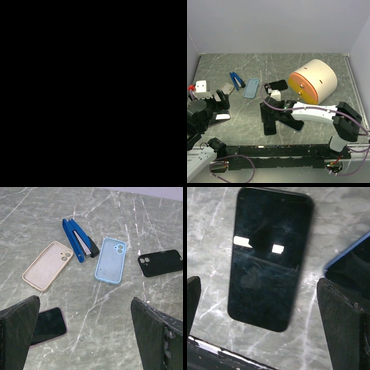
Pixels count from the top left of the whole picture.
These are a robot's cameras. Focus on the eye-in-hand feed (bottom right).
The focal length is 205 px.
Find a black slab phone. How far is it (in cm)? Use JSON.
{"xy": [270, 257], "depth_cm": 20.1}
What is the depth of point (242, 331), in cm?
24.4
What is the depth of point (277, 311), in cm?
21.7
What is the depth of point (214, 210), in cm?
20.6
